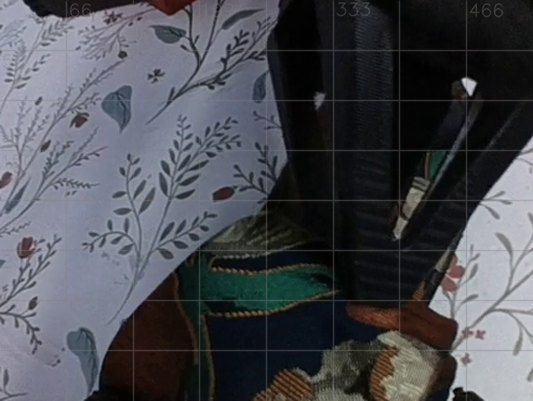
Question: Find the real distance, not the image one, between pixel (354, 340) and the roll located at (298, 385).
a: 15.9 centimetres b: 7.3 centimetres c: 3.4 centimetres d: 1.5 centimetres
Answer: d

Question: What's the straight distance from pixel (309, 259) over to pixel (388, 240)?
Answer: 2.0 centimetres

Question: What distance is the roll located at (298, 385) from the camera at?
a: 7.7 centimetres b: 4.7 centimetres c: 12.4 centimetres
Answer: a

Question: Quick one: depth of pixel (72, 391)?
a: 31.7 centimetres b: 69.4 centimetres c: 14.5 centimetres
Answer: c

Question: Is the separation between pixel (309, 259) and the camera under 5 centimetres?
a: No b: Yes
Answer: a

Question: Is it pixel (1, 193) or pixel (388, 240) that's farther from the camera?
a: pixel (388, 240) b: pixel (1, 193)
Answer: b

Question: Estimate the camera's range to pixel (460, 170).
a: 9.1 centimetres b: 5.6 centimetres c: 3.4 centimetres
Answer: a

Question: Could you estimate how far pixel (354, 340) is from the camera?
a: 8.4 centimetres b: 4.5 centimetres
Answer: a

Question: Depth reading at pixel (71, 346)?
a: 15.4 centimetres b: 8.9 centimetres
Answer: a

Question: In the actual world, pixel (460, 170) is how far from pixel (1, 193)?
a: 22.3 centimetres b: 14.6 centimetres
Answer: a

